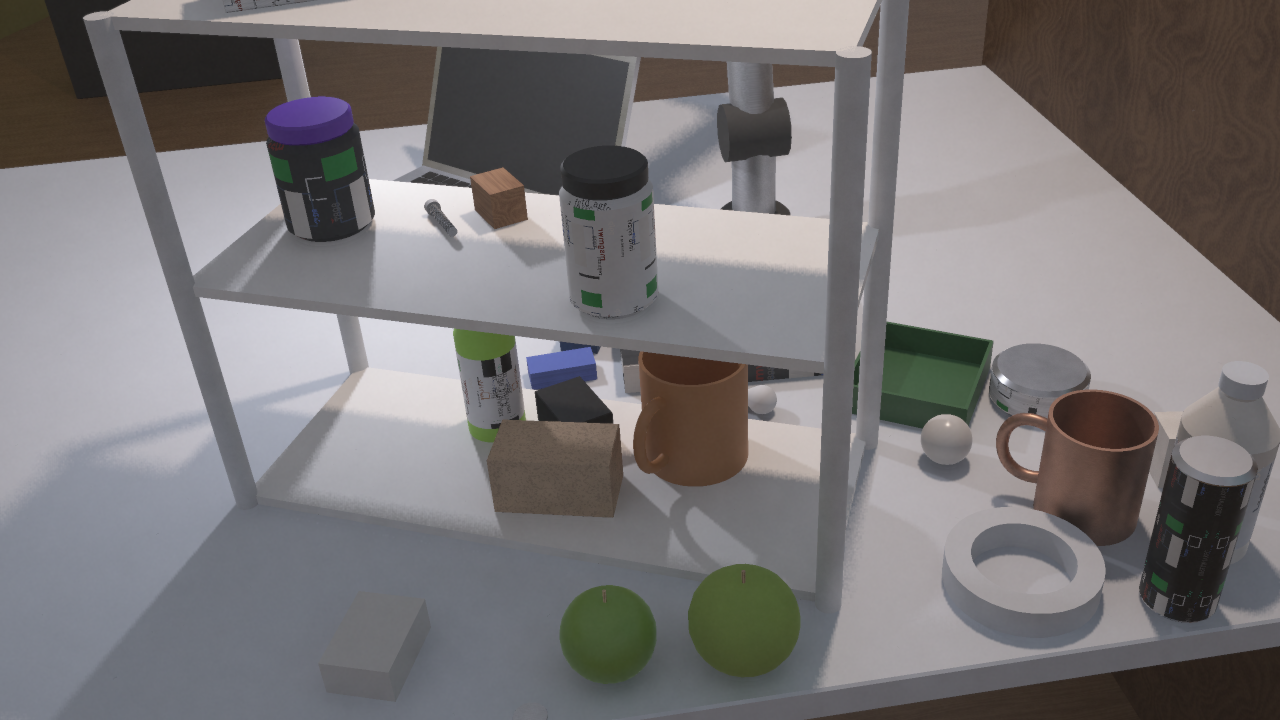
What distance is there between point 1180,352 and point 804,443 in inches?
15.52

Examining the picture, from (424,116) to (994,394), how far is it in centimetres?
268.5

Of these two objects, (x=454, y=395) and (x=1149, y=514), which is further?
(x=454, y=395)

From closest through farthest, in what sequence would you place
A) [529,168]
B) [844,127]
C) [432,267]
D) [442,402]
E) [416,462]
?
[844,127] → [432,267] → [416,462] → [442,402] → [529,168]

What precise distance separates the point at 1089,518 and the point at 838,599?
208 millimetres

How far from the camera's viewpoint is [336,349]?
4.006ft

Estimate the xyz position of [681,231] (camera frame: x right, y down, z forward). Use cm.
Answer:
(3.3, -10.1, 93.2)

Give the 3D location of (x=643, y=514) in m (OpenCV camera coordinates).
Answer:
(0.003, 0.126, 0.968)

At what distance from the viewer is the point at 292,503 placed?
1006 mm

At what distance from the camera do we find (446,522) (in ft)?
3.191

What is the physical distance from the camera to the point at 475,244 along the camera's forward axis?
93.3cm

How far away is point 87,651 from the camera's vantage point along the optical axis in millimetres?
887

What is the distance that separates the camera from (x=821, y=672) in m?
0.832

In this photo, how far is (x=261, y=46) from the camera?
3.742 m

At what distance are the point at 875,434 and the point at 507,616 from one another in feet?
1.170

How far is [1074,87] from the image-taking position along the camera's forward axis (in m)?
1.524

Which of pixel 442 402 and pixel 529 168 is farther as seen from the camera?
pixel 529 168
